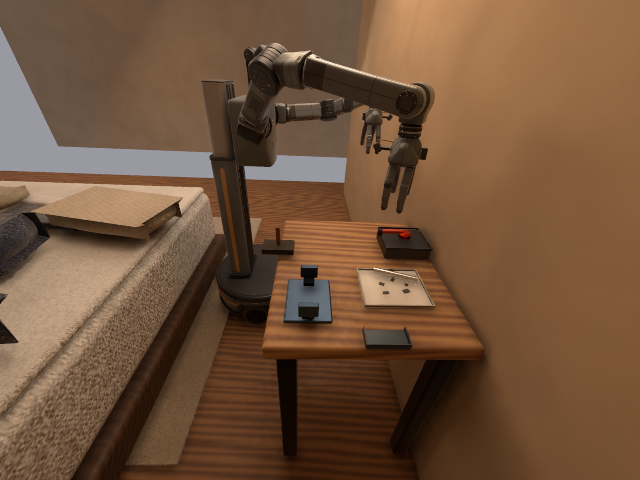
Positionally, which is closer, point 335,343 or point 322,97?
point 335,343

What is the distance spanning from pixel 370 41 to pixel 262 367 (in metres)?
2.62

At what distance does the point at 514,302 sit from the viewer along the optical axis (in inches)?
23.90

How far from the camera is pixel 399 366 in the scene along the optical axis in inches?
52.52

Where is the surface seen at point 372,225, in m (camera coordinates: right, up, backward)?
(0.250, 0.069, -1.235)

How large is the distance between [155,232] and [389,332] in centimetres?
126.3

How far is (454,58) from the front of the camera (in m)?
0.89

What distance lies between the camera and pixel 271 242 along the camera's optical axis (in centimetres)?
101.5

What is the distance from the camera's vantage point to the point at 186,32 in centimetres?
404.6

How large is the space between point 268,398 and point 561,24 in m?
1.64

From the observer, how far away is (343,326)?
0.73 metres

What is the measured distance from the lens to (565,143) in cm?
49.5

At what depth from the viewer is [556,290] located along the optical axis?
19.91 inches

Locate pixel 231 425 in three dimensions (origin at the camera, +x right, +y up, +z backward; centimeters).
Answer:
(-41.3, -86.5, -120.9)

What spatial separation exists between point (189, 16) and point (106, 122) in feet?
7.87

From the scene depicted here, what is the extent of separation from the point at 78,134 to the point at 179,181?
2.92 m

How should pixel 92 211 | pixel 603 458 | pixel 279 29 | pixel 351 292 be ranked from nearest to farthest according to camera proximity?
pixel 603 458, pixel 351 292, pixel 92 211, pixel 279 29

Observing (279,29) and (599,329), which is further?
(279,29)

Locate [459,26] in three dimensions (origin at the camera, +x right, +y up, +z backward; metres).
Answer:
(0.465, 0.711, -0.864)

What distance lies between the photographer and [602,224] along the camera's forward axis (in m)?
0.43

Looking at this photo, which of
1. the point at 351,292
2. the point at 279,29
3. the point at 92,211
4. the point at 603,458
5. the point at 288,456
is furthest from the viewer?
the point at 279,29

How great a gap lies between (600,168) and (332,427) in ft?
4.39

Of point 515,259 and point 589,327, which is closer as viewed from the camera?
point 589,327
